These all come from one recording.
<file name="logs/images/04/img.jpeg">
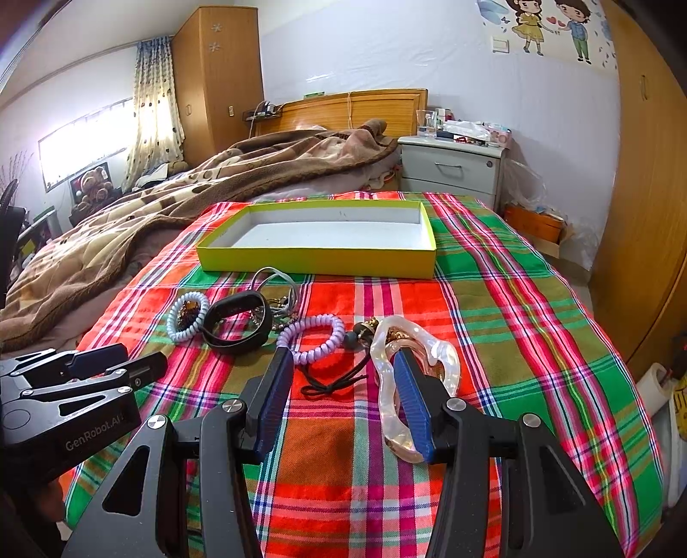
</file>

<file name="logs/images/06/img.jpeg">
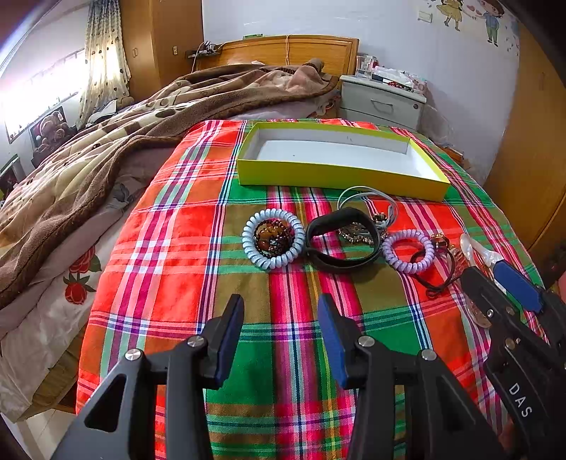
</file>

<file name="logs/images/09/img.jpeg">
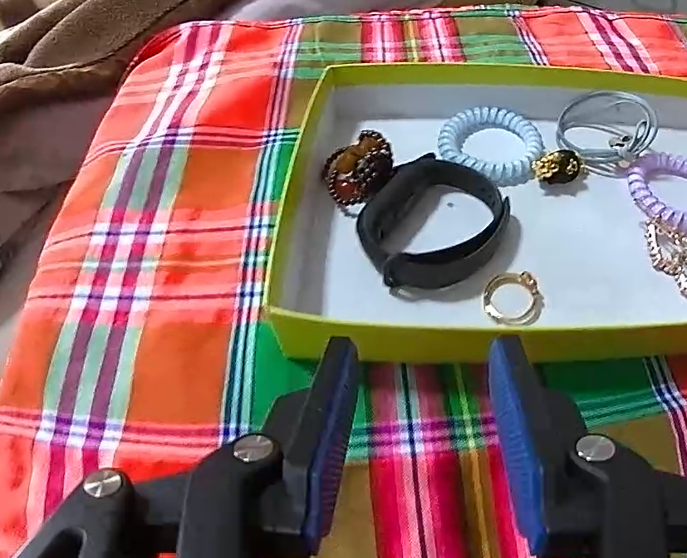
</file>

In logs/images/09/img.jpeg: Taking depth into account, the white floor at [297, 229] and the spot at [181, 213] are 72 mm apart.
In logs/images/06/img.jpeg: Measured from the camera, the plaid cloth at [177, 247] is 186 mm away.
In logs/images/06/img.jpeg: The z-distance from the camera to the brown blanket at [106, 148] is 497 mm.
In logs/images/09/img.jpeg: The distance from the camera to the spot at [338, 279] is 211 mm.
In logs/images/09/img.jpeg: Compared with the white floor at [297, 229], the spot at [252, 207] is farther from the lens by 34 mm.
